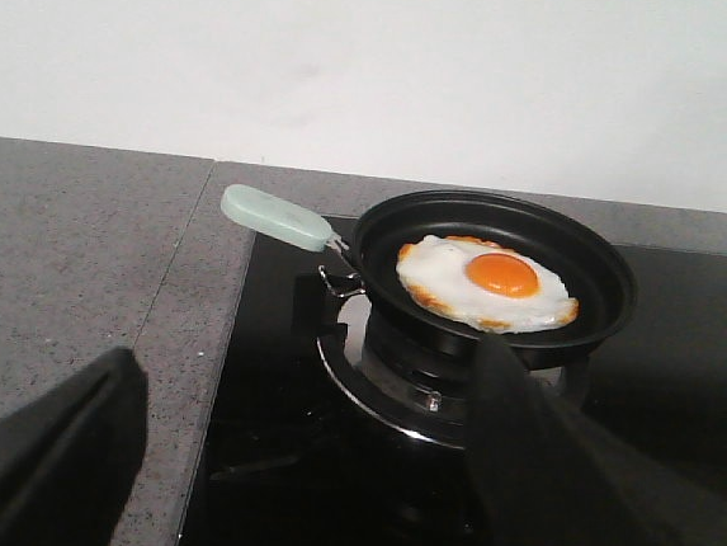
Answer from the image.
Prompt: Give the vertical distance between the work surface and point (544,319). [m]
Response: About 0.076 m.

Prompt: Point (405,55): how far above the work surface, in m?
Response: About 0.126 m.

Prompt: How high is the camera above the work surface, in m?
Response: About 0.280 m.

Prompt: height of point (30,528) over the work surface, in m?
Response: About 0.208 m.

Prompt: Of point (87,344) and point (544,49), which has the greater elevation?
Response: Point (544,49).

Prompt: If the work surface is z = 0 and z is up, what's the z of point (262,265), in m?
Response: About 0.000 m.

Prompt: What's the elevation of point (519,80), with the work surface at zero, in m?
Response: About 0.113 m.

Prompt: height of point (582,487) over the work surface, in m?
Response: About 0.214 m.

